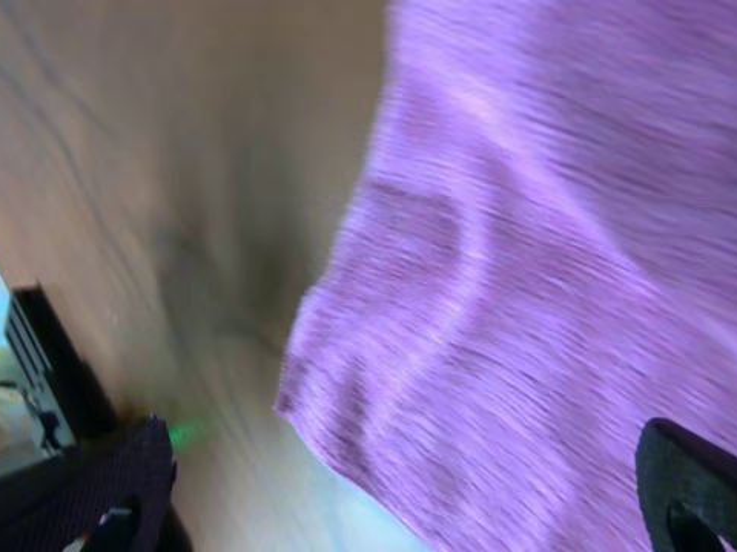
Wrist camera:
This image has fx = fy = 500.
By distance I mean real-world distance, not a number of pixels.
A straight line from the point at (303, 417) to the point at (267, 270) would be 79 millimetres long.
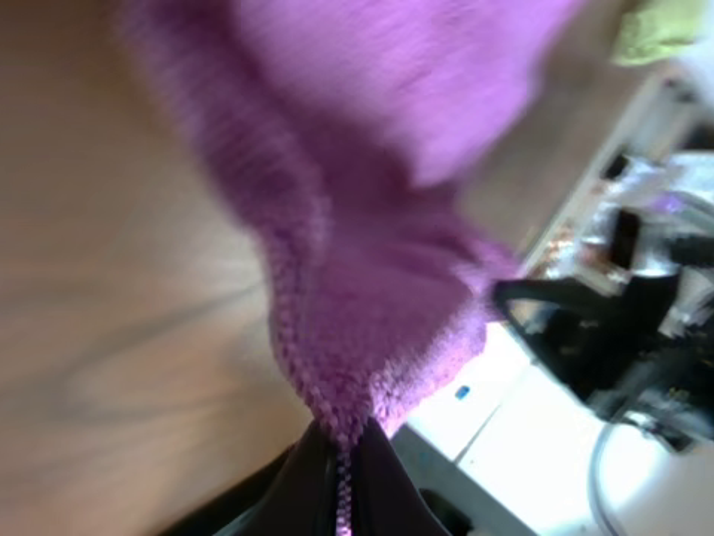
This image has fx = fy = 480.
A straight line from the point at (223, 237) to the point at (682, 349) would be 304 millimetres long.
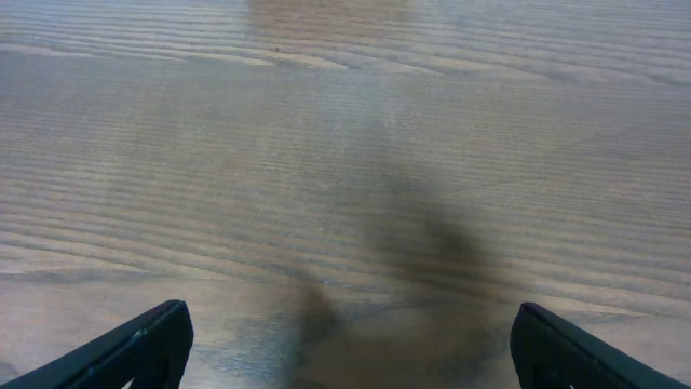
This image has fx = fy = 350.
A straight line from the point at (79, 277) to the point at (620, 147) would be 350 millimetres long.
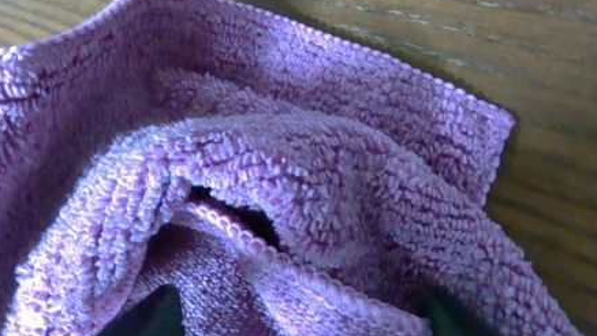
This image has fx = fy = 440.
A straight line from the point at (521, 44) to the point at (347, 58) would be 40 millimetres long.
